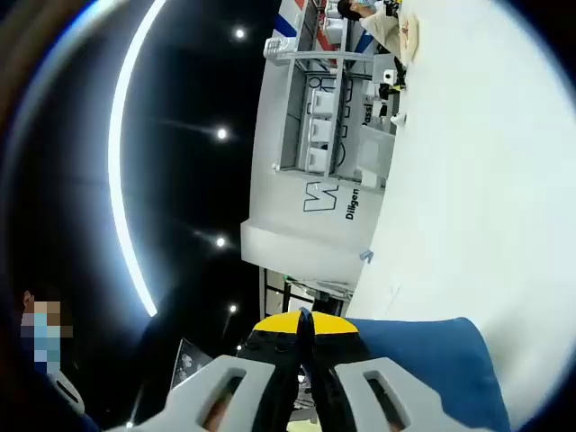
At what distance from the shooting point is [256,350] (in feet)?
0.21

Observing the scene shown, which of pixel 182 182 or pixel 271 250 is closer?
pixel 182 182

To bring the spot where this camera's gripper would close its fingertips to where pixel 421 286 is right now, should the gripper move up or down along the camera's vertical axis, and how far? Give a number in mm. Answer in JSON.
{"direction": "down", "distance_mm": 43}

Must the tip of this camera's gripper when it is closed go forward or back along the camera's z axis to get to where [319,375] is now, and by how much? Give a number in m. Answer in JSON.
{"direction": "back", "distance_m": 0.076}

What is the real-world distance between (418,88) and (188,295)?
135.15 inches

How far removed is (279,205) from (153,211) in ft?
6.19

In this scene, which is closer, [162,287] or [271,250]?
[162,287]

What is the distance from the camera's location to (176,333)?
2321 millimetres

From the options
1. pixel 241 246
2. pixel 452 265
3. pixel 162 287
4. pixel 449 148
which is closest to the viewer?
pixel 452 265

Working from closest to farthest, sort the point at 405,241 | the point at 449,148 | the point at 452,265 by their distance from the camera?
the point at 452,265 → the point at 449,148 → the point at 405,241

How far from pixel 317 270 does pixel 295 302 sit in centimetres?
177.6

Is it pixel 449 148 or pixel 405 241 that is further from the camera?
pixel 405 241

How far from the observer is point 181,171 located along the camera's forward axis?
2.05 m

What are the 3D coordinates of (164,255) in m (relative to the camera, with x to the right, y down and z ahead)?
(-1.794, 0.389, 2.038)

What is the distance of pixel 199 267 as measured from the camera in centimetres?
273.5

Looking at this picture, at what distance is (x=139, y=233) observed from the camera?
5.337 feet

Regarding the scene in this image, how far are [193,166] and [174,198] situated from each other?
0.52m

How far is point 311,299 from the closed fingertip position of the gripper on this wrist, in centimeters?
415.8

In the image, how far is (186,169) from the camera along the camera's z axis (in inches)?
83.44

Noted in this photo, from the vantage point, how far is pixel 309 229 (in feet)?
9.69

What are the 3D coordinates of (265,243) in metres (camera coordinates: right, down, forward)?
(-0.554, 0.283, 3.016)

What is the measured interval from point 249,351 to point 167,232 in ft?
8.59

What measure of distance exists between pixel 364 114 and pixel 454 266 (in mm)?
2580

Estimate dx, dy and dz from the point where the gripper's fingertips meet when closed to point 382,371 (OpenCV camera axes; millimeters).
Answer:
(17, -6, -82)

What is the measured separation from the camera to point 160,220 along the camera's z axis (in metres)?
1.92

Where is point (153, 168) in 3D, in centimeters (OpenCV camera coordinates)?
(-169.4, -66.3, 165.1)

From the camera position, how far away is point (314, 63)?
203.7 cm
